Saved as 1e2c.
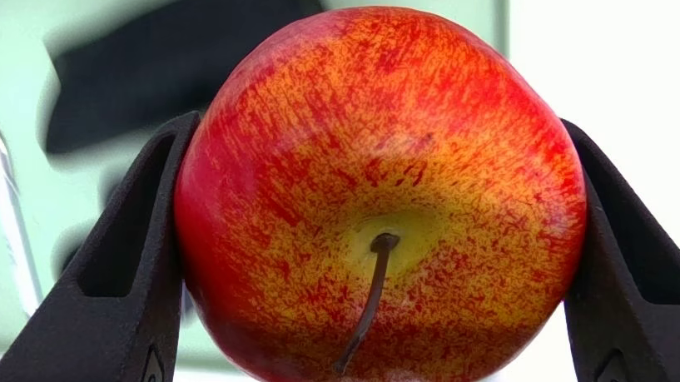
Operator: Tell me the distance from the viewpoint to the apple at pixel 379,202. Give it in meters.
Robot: 0.082 m
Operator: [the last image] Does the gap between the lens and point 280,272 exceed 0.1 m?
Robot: Nope
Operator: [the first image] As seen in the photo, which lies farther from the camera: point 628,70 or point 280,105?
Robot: Point 628,70
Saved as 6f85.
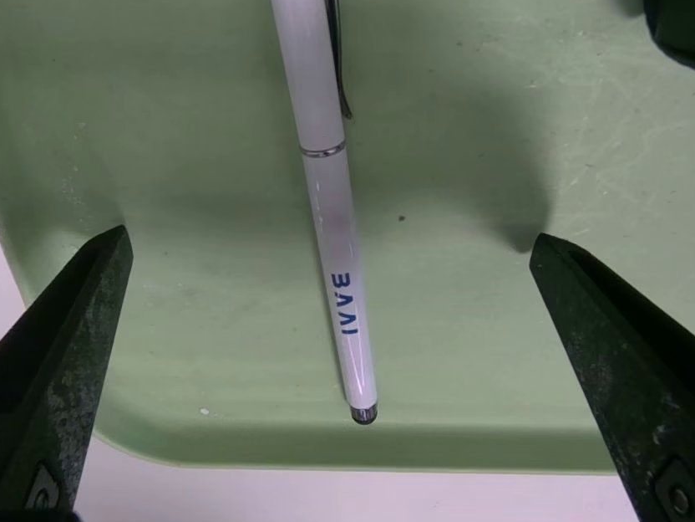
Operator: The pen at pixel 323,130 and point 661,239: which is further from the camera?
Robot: Point 661,239
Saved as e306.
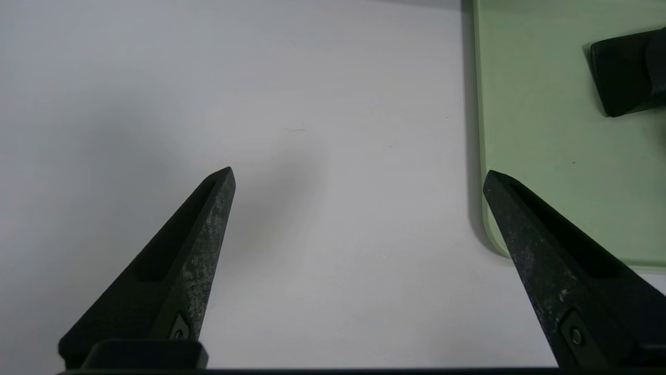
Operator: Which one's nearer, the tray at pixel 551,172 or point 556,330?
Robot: Point 556,330
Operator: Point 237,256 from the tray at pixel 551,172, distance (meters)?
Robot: 0.263 m
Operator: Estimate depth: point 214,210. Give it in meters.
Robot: 0.100 m
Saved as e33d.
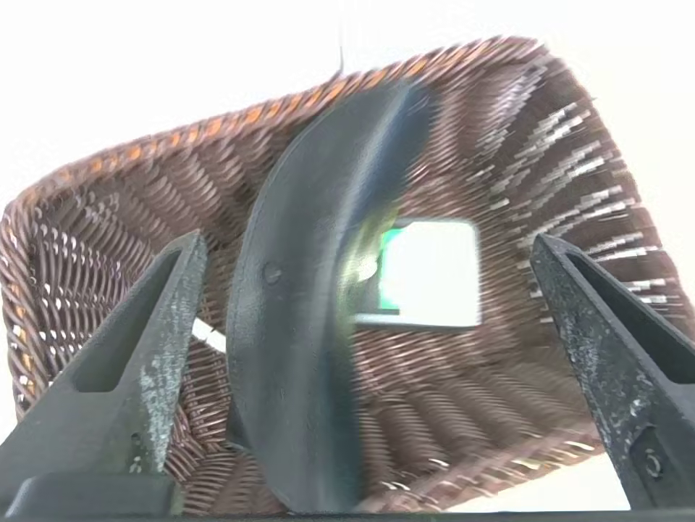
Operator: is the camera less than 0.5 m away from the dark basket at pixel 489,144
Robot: Yep
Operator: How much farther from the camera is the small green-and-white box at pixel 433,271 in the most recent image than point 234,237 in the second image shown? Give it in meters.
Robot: 0.139 m
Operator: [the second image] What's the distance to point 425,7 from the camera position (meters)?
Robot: 0.100 m
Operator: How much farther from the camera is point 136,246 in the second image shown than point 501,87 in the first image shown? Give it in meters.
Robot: 0.041 m
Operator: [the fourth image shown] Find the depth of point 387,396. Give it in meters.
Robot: 0.289 m
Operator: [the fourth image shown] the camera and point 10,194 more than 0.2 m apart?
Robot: Yep
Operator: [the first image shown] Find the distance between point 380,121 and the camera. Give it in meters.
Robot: 0.078 m
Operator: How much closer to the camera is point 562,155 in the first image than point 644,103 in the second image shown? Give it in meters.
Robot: 0.027 m
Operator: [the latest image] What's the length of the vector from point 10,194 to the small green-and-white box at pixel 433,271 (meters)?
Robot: 0.324 m
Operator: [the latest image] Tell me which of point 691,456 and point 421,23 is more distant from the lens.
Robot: Point 421,23
